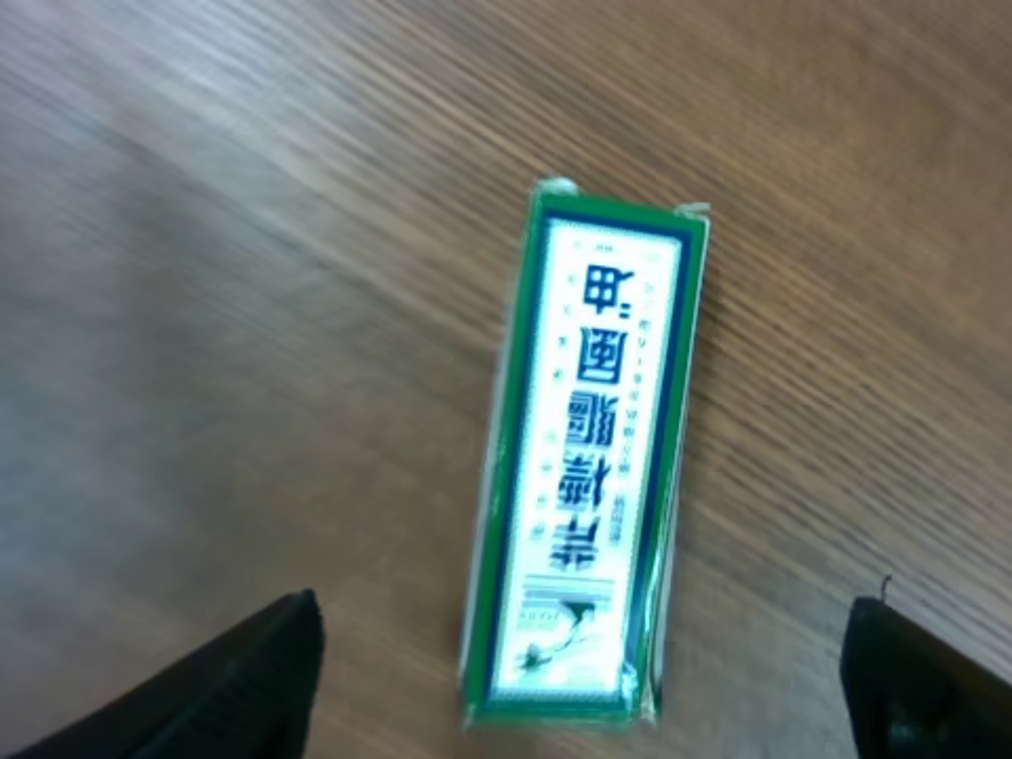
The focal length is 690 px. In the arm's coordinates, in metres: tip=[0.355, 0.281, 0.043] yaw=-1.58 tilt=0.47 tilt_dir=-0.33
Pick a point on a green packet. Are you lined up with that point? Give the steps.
Green packet: at (576, 526)
Going straight down, the gripper lands at: (557, 577)
Gap right in the picture ≈ 0.004 m
Gap up in the picture ≈ 0.009 m
Picture right, in the arm's axes = (cos(yaw), sin(yaw)) = (cos(-1.58), sin(-1.58)) = (-0.009, -1.000)
Picture up, in the arm's axes = (-sin(yaw), cos(yaw)) = (1.000, -0.009)
Move = gap right × picture right + gap up × picture up = 0.004 × (-0.009, -1.000) + 0.009 × (1.000, -0.009) = (0.009, -0.004) m
New position = tip + move = (0.355, 0.281) + (0.009, -0.004) = (0.364, 0.277) m
Length of the move = √(0.009² + (-0.004)²) = 0.010 m
Lined up (within 0.02 m)? 0.010 < 0.02, so yes
